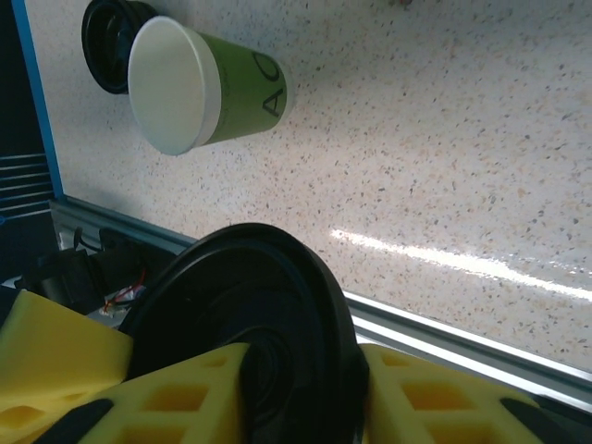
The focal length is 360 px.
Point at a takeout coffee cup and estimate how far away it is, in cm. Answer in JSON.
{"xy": [236, 92], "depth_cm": 24.6}
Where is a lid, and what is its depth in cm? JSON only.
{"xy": [268, 277], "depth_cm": 11.9}
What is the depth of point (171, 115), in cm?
25.9
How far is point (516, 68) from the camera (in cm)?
21.5
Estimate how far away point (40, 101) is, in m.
0.654
